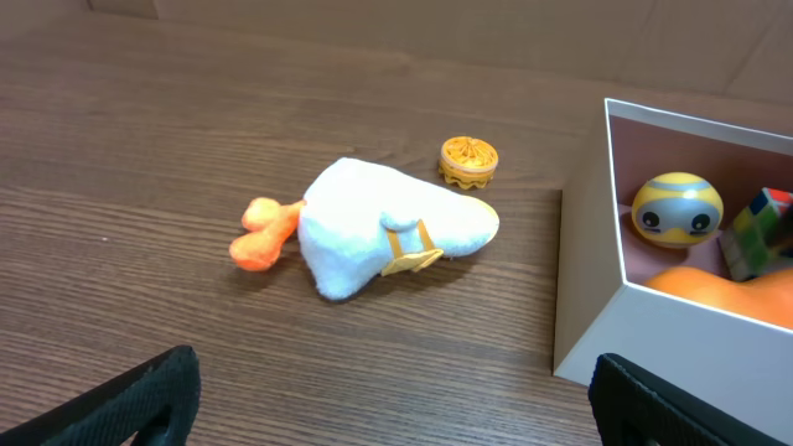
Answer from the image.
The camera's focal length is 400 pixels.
Q1. Would it be false to say the yellow spoked toy located at (468, 156) is to the right of the multicoloured puzzle cube located at (756, 239) from the camera's view?
A1. yes

Q2. With the camera turning rightward, would whatever is at the centre of the current view leave the shot later or earlier than the round yellow toy located at (678, 206)?
A2. earlier

Q3. Using column numbers that increase to the right, is the column of the multicoloured puzzle cube located at (756, 239) the smaller number compared with the yellow spoked toy located at (468, 156)?
A3. no

Q4. Without any mirroring error, which side of the gripper does the round yellow toy located at (678, 206) show up on in the camera image, right or left?
A4. right

Q5. If the photo were a map with north at the top, would the multicoloured puzzle cube located at (756, 239) be north of the yellow spoked toy located at (468, 156)?
A5. no

